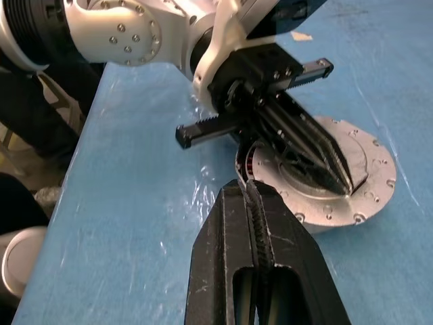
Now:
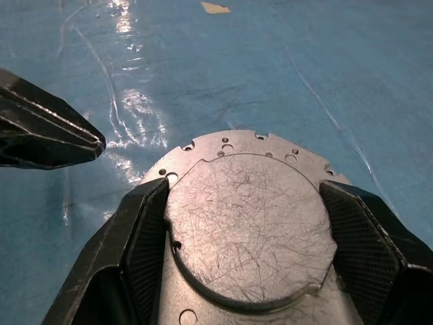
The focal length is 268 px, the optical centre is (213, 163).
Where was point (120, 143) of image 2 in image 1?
hidden
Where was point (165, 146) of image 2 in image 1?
hidden
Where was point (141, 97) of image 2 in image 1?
hidden
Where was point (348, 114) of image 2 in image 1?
[389, 117]
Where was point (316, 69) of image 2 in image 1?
[372, 84]
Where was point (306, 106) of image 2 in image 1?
[357, 109]
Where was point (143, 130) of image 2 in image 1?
hidden
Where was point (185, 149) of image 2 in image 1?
hidden
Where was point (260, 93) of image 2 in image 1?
[324, 98]
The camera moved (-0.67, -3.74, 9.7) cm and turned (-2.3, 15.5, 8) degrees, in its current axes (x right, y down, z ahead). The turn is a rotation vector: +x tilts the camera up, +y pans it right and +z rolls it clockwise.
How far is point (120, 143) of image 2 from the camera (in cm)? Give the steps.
Same point in image 1: hidden, so can't triangulate
Depth by eye ≈ 16.0 cm
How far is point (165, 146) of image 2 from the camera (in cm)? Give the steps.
Same point in image 1: hidden, so can't triangulate
Depth by eye ≈ 15.8 cm
